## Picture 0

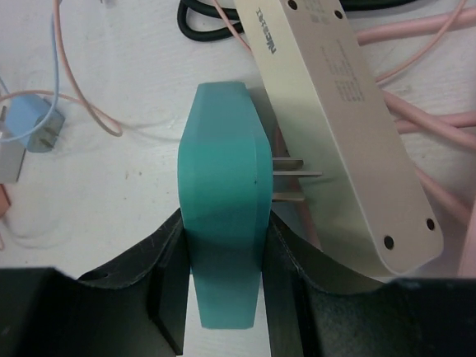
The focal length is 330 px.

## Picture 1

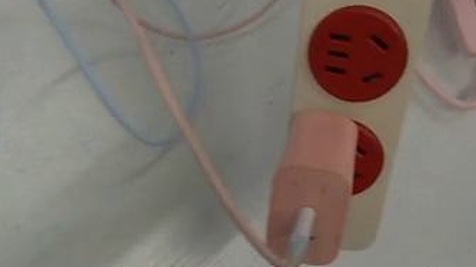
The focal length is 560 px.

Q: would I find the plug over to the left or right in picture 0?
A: left
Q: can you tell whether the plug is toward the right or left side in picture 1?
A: right
